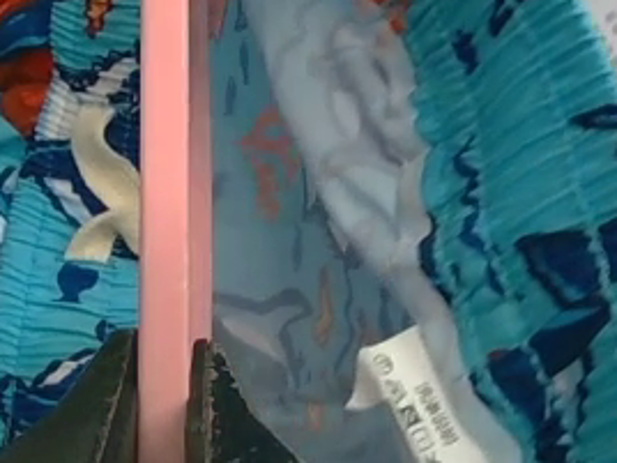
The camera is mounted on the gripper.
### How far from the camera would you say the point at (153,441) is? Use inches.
About 4.3 in

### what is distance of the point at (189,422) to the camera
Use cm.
About 10.9 cm

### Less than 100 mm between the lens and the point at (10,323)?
No

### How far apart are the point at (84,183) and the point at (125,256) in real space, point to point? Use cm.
About 2.1 cm

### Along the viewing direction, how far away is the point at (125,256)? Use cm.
About 21.7 cm

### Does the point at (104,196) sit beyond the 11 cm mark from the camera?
Yes

